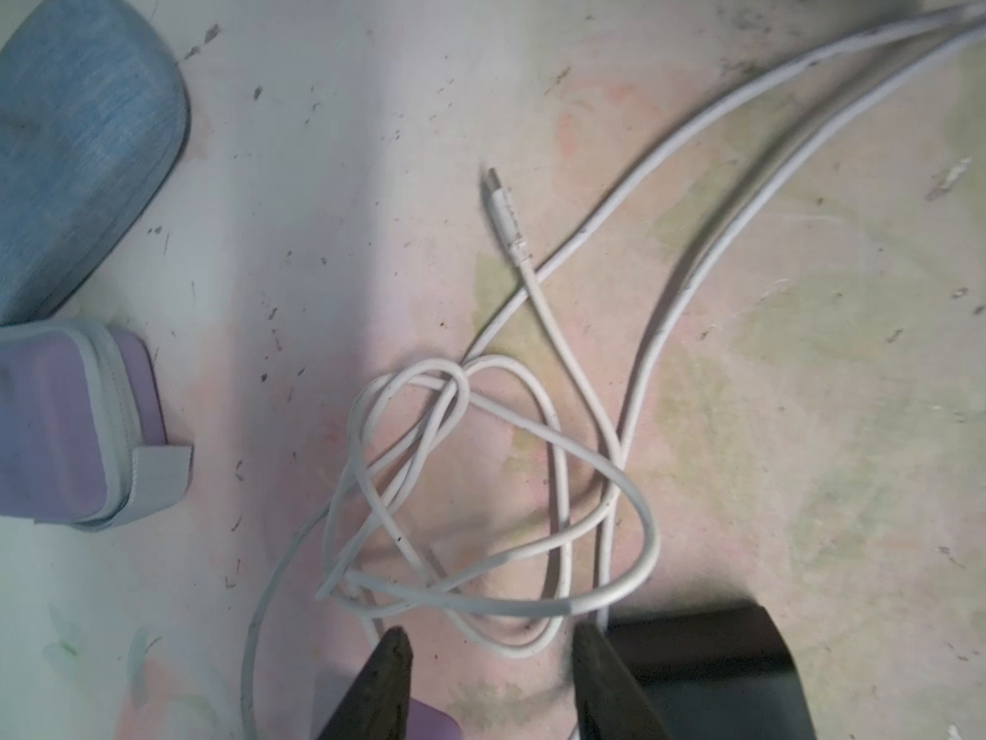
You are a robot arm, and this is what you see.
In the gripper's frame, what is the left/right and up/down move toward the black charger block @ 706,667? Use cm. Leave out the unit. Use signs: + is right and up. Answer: (6.3, -3.3)
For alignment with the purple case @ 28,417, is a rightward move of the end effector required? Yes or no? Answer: No.
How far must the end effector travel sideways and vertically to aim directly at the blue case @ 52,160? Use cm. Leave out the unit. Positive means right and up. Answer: (-16.4, 9.2)
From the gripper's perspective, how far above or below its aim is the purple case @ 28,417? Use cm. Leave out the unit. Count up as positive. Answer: 1.3
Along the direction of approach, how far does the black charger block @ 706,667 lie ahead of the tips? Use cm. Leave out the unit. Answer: 1.2
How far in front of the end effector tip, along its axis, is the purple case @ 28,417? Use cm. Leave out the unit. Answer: 7.2
